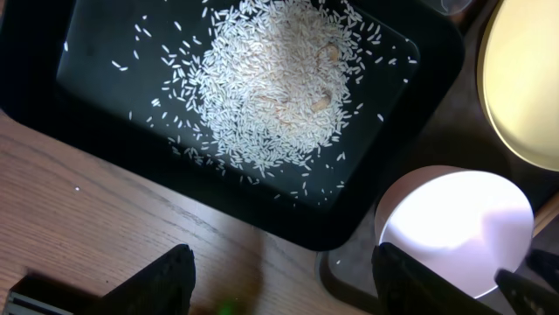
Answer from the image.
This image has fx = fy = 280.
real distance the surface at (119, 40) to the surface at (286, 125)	0.14 m
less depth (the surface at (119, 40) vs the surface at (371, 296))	the surface at (119, 40)
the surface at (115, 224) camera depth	0.26 m
